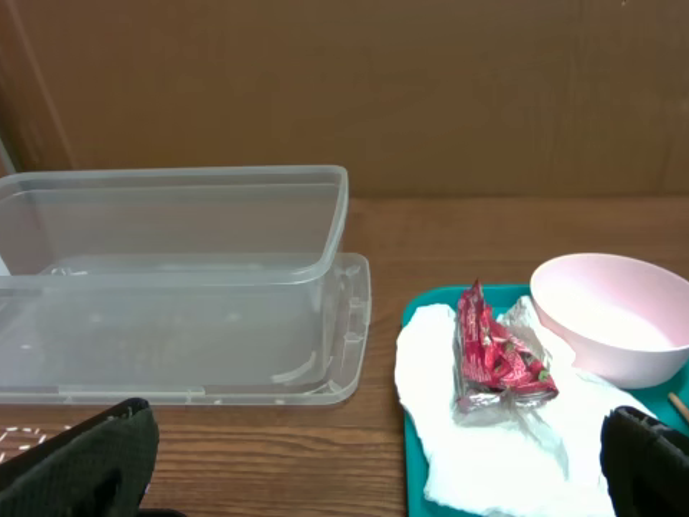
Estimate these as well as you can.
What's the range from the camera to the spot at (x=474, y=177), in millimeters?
I'd estimate 591 mm.

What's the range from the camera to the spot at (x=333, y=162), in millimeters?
I'd estimate 609 mm.

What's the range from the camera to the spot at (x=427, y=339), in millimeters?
I'd estimate 330 mm.

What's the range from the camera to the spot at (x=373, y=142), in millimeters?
I'd estimate 587 mm.

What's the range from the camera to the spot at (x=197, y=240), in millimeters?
I'd estimate 476 mm.

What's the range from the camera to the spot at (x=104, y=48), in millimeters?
I'd estimate 575 mm.

